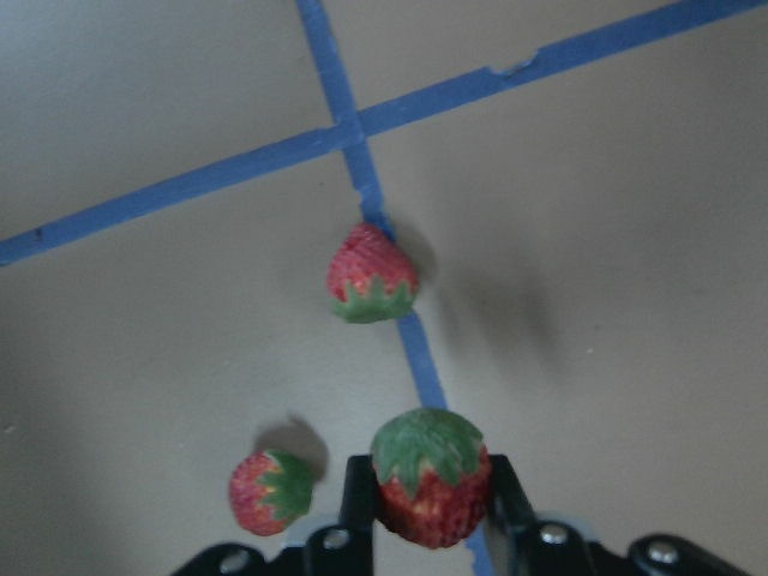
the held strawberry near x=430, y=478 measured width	2.9 centimeters
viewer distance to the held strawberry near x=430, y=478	13.5 centimeters
